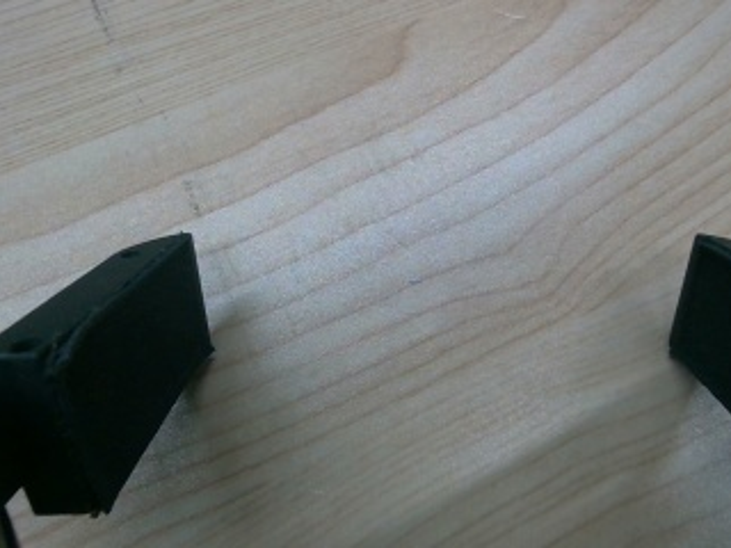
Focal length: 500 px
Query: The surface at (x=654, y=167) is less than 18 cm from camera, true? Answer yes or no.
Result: Yes.
